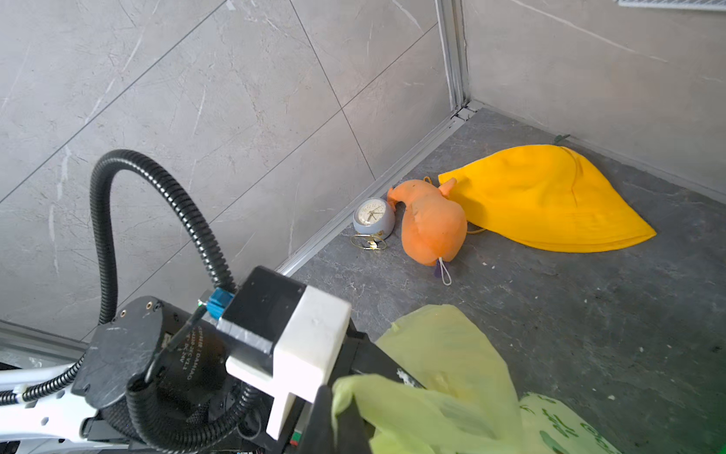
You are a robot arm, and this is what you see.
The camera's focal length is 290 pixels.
Relative to the camera, is pixel [286, 141] farther off than pixel [624, 53]?
[a] No [b] Yes
Answer: b
Estimate the camera's range to pixel [571, 293].
[a] 72.2 cm [b] 44.8 cm
Answer: b
Guess how far pixel [162, 121] is from the lens.
[a] 211.9 cm [b] 465.0 cm [c] 44.0 cm [d] 96.6 cm
Answer: c
Estimate how far from the lens pixel [525, 346] is.
[a] 22.7 cm [b] 83.0 cm [c] 43.4 cm
Answer: c
